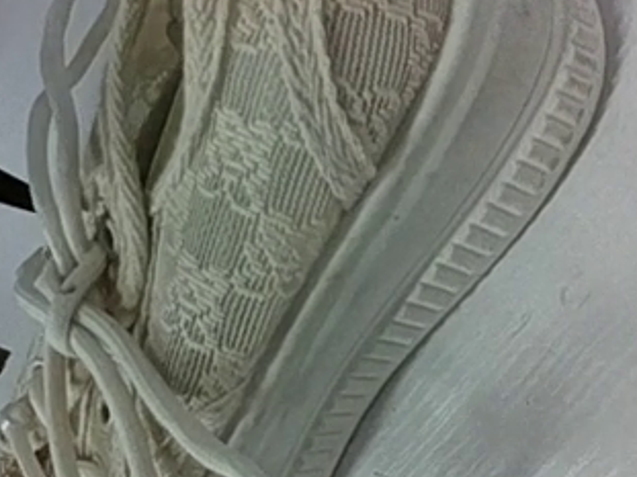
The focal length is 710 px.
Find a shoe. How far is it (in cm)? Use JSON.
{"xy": [351, 50], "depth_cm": 10.1}
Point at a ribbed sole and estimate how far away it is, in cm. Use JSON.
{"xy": [560, 111], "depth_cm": 12.3}
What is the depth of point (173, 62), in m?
0.135
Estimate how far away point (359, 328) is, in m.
0.134
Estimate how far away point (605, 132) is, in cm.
13.2
